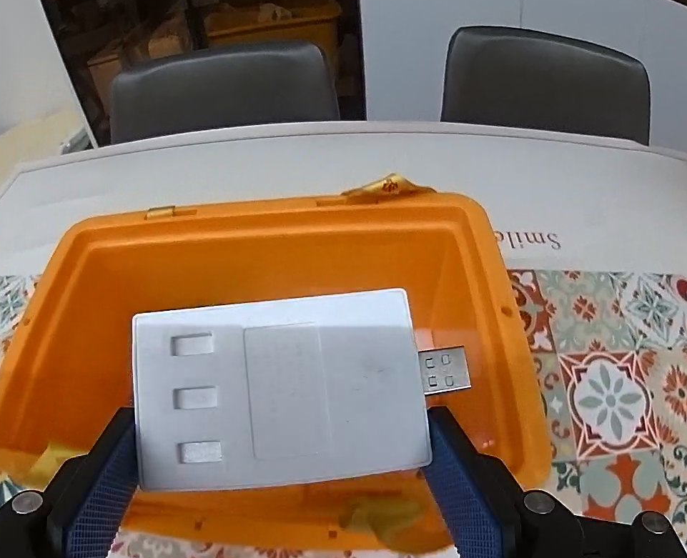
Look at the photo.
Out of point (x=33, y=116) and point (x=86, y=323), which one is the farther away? point (x=33, y=116)
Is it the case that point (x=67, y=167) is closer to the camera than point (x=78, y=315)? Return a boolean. false
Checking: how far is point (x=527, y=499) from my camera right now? approximately 78mm
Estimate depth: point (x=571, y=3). approximately 819mm
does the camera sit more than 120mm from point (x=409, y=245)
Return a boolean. true
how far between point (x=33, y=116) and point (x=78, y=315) approximately 1712mm
